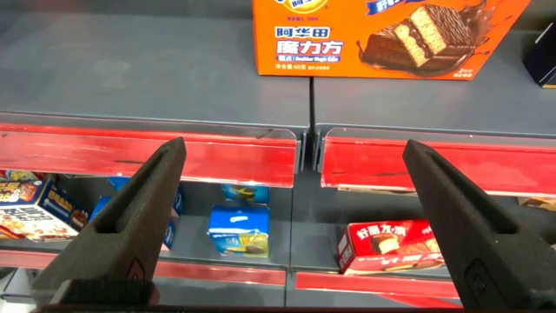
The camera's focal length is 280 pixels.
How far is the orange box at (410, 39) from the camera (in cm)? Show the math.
Real size ≈ 17.8 cm
Edge pixels: (255, 39), (500, 39)
Size in the image = 500 - 255 = 245 px
Distance = focal length · real size / size in the image = 280 · 17.8 / 245 = 20.3 cm
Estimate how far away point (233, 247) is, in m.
0.52
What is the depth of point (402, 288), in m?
0.54
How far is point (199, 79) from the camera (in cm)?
24.0
